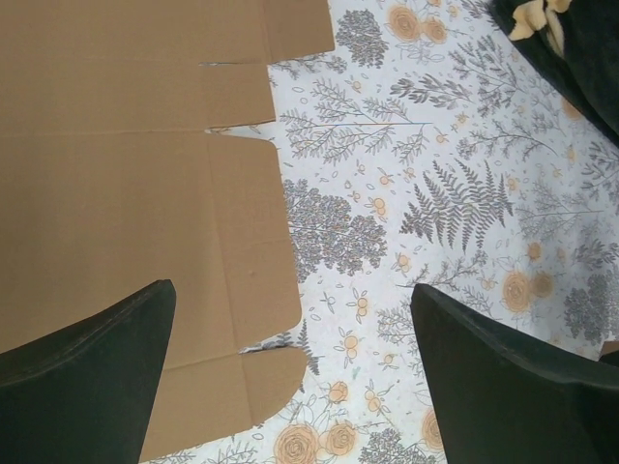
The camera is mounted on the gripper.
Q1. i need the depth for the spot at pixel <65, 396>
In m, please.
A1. It's about 0.08 metres away.

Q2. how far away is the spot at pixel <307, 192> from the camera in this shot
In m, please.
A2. 0.37 metres from the camera.

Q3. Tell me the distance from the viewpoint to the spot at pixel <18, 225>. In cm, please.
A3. The depth is 28 centimetres.

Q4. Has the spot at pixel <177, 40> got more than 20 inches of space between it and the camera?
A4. no

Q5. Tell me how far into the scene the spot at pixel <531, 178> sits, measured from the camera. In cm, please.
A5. I'd say 49 centimetres.

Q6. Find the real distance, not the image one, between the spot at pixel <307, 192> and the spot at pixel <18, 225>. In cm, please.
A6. Just about 22 centimetres.

